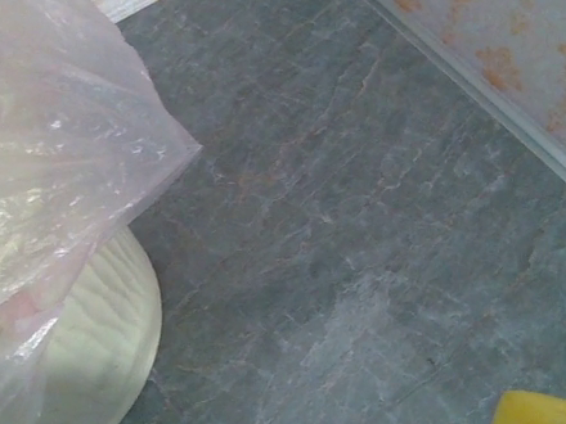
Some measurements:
Input: Judge whether the point at (315, 337) lies more than 70 cm away from the camera.
Output: no
Input: Judge whether the point at (329, 189) lies more than 80 cm away from the camera.
Output: no
Input: Judge whether the point at (264, 9) lies more than 100 cm away from the camera.
Output: no
Input: Judge whether the point at (266, 413) lies more than 57 cm away from the camera.
Output: no
Input: Judge whether the point at (351, 319) lies more than 20 cm away from the camera.
Output: yes
Input: Judge whether the point at (498, 82) lies more than 40 cm away from the camera.
Output: yes
Input: Judging from the image, how far is the point at (476, 159) from the point at (329, 189)?
Output: approximately 12.0 cm
Input: Camera distance of the point at (476, 159)?
Output: approximately 42.0 cm
